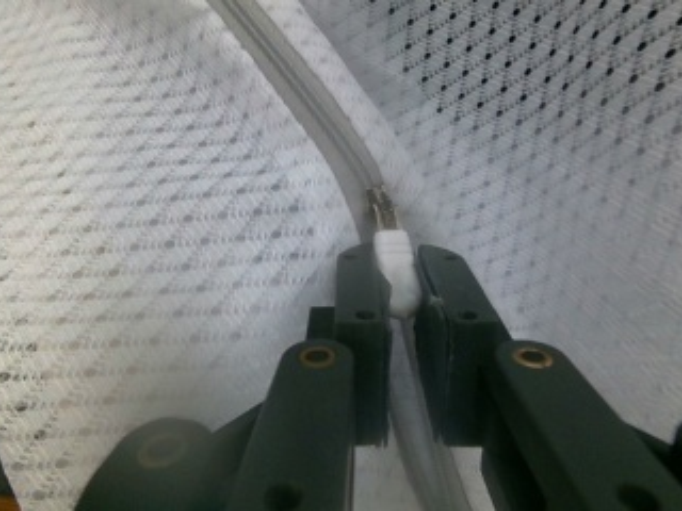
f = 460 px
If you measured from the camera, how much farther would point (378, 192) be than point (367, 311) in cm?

3.6 cm

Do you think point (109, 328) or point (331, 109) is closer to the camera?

point (109, 328)

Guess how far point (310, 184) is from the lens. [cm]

10.8 cm

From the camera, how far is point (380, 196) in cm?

11.4 cm

